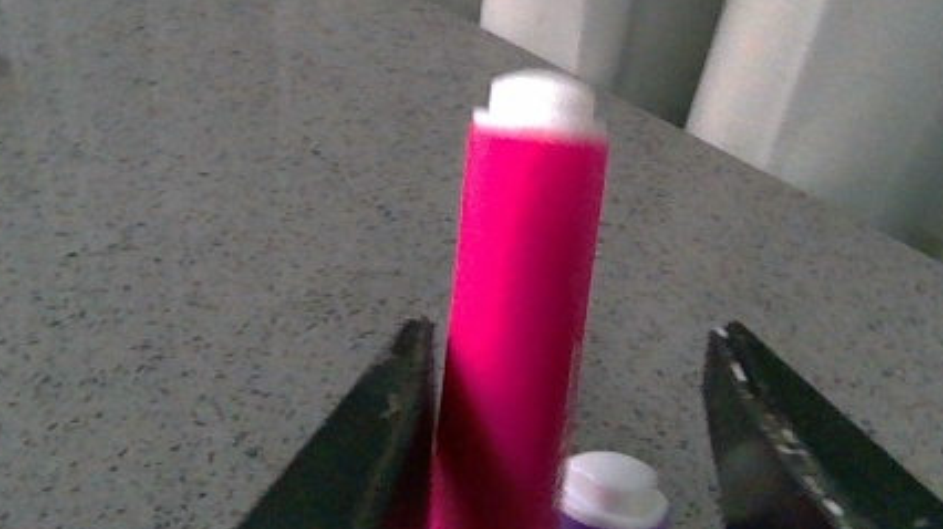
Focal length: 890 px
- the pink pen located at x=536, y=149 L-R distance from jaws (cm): left by 0.3
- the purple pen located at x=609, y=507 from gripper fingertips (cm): 2.2
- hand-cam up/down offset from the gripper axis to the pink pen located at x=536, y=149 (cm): up by 2.9
